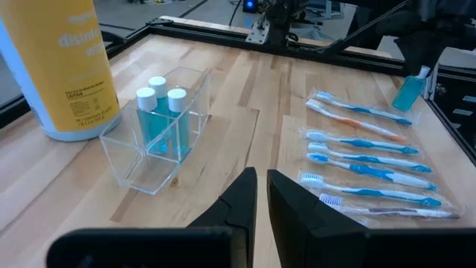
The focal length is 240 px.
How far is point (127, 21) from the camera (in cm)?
309.6
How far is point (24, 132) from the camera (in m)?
0.36
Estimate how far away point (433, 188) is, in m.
0.34
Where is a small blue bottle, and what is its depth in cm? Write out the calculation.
Pixel: (412, 88)
Edges: (404, 82), (420, 92)
Size in the image = √((420 − 404)² + (92 − 82)²) = 19 px
Physical size ≈ 3.6 cm
Depth = focal length × physical size / size in the image = 240 × 3.6 / 19 = 45.5 cm
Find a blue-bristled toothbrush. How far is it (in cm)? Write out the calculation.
Pixel: (402, 179)
Edges: (307, 156), (435, 186)
Size in the image = √((435 − 307)² + (186 − 156)²) = 131 px
Physical size ≈ 18.5 cm
Depth = focal length × physical size / size in the image = 240 × 18.5 / 131 = 33.9 cm
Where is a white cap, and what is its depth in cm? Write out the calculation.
Pixel: (146, 93)
Edges: (144, 88), (148, 110)
Size in the image = √((148 − 144)² + (110 − 88)²) = 22 px
Physical size ≈ 2.8 cm
Depth = focal length × physical size / size in the image = 240 × 2.8 / 22 = 30.5 cm
